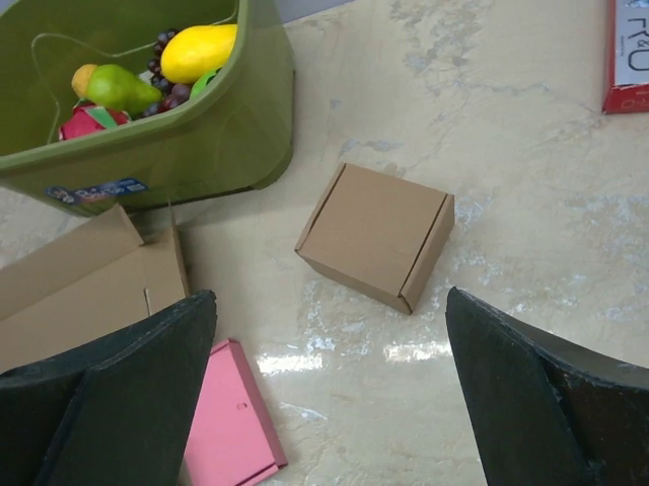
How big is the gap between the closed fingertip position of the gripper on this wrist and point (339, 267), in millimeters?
201

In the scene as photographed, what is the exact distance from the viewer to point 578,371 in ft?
0.239

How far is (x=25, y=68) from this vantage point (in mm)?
527

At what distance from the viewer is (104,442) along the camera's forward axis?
7.7 centimetres

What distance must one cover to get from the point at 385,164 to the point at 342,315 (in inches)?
6.85

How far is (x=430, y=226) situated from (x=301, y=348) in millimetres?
174

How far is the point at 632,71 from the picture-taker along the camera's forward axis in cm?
35.5

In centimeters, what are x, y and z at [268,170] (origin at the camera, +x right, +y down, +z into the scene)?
(-7.3, -9.0, 45.5)

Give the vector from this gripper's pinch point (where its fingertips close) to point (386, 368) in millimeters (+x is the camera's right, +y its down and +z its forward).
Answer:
(51, 91, 215)

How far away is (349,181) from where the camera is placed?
378 mm

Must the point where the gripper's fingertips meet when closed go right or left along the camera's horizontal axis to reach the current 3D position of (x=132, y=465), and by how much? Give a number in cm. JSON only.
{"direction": "left", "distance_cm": 4.3}

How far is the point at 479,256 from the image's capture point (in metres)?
0.376

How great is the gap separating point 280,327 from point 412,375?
0.140m

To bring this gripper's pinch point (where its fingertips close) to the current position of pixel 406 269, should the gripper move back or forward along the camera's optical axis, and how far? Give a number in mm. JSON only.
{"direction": "forward", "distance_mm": 182}

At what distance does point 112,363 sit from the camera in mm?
79

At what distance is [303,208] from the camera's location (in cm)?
45.6

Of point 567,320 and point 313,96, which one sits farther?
point 313,96

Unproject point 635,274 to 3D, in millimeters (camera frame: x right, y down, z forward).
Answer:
(254, 22, 331)

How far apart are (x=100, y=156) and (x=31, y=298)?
0.893 ft

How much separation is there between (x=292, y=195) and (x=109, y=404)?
1.312 feet

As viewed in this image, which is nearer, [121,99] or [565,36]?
[565,36]

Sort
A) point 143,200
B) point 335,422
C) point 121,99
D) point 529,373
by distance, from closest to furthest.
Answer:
point 529,373 < point 335,422 < point 143,200 < point 121,99

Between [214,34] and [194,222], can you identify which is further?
[194,222]

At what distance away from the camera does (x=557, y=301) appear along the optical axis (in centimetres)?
34.2

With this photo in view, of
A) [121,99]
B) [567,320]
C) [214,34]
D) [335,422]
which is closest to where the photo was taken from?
[567,320]

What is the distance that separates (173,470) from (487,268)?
0.323 metres

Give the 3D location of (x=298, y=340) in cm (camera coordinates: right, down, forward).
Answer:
(-3.4, 9.2, 40.0)
